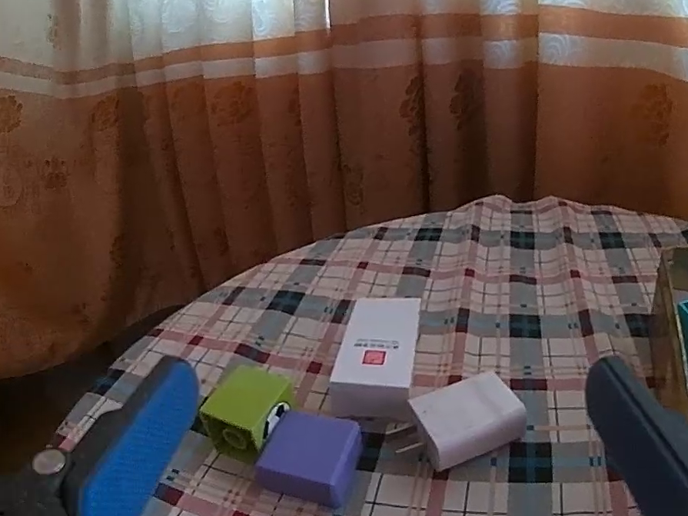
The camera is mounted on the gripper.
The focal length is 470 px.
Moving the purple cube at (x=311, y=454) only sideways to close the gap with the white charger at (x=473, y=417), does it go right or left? right
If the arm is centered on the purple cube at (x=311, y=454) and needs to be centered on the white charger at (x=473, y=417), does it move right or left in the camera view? right
